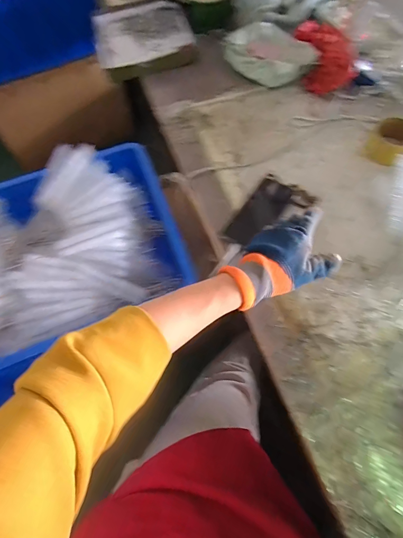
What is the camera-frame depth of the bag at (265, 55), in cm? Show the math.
Edge pixels: (230, 32), (303, 75)
Real size across the view ≈ 19.6 cm
Size in the image = √((303 − 230)² + (75 − 32)²) = 85 px
Focal length ≈ 300 px
Distance = focal length × real size ÷ size in the image = 300 × 19.6 ÷ 85 = 69.2 cm
